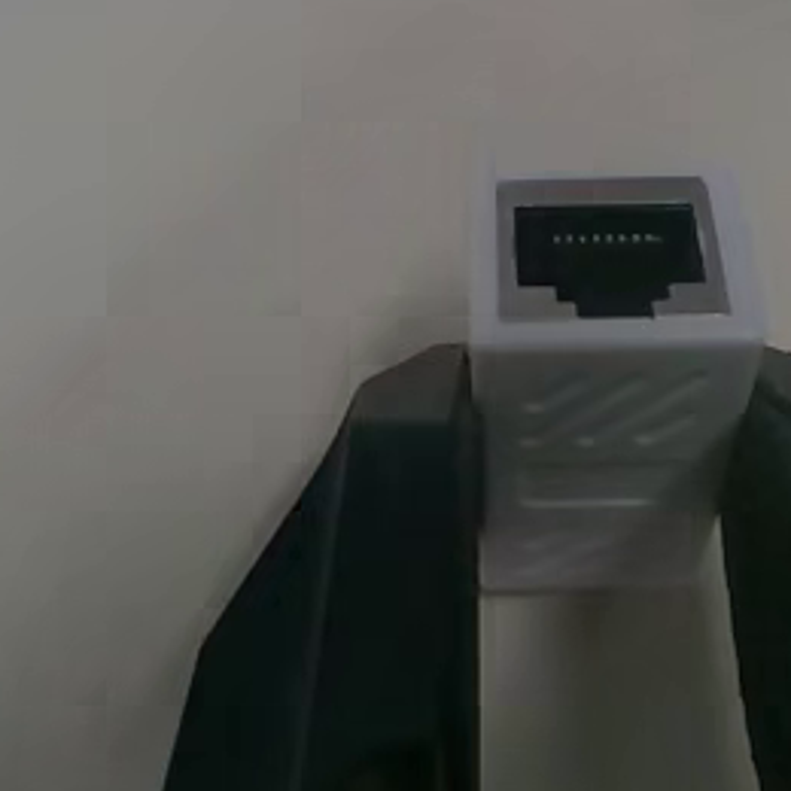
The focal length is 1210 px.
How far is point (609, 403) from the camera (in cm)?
8.6
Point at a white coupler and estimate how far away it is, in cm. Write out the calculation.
Position in the image: (616, 339)
Opposite edges: (473, 381), (752, 381)
Span in pixels = 752 − 473 = 279 px
Physical span ≈ 2.0 cm
Depth = focal length × physical span / span in pixels = 1210 × 2.0 / 279 = 8.7 cm
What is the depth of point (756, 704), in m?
0.08
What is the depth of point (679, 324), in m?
0.08
